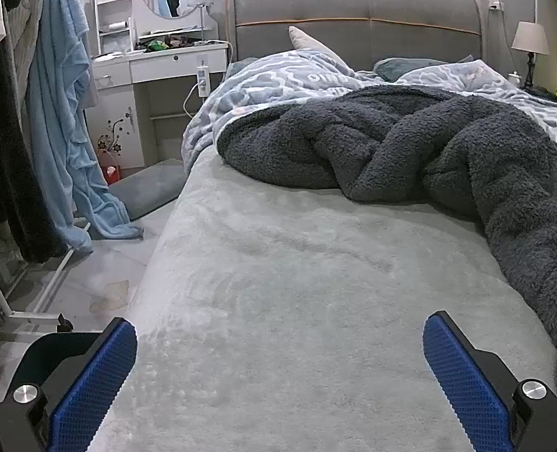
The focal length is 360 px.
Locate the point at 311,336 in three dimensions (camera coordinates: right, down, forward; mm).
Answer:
(27, 92, 288)

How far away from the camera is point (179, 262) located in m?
0.408

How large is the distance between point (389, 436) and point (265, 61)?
1.260 metres

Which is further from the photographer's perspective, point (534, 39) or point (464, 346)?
point (534, 39)

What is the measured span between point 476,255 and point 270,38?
1.595 m

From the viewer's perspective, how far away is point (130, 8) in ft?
5.226

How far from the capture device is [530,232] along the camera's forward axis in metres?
0.316

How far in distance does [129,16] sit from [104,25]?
15.2 centimetres

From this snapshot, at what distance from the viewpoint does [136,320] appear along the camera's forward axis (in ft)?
1.078

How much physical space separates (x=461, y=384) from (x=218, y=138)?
62.1cm

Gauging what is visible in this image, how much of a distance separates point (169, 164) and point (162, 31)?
2.488ft

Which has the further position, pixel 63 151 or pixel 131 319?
pixel 63 151

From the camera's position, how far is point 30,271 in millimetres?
1090

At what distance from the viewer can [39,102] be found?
0.921m

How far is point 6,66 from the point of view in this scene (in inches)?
20.55

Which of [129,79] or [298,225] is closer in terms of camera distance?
[298,225]

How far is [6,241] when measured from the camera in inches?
31.55

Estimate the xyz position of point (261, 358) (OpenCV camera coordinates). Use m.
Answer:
(-0.013, 0.104, 0.269)

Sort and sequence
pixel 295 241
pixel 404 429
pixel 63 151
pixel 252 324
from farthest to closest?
pixel 63 151 > pixel 295 241 > pixel 252 324 > pixel 404 429

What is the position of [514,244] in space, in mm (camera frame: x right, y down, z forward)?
(259, 23, 331)

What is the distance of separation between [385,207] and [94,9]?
1.941m

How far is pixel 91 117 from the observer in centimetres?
159.5

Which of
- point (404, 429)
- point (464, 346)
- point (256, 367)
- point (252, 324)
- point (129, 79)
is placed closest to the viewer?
point (464, 346)
